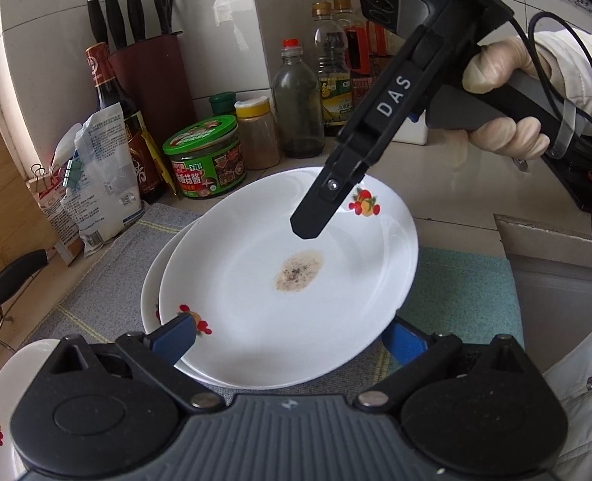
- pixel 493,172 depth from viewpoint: 13.4 inches.
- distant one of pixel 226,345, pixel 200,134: Pixel 200,134.
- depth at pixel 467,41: 4.4 inches.
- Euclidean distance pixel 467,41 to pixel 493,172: 11.8 inches.
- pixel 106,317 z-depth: 8.6 inches.
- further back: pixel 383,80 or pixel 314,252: Pixel 314,252.
